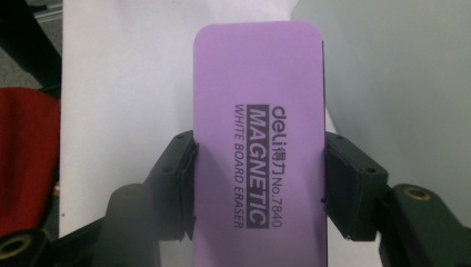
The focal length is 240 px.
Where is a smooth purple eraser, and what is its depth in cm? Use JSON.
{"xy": [259, 118], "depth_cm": 8.7}
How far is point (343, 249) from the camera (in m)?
0.137
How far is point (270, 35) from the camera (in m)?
0.088
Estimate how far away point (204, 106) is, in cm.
9.0
